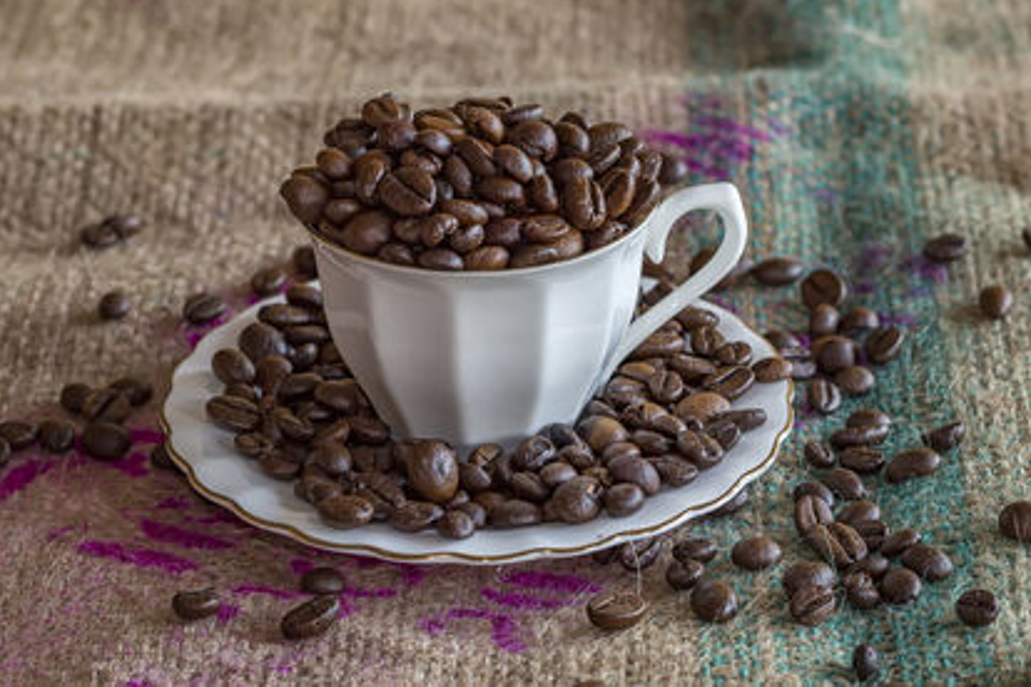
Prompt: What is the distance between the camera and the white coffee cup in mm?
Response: 505

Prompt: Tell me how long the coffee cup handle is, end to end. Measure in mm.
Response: 54

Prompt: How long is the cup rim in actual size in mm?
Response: 72

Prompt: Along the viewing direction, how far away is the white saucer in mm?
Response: 493

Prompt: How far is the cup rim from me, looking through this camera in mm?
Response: 490

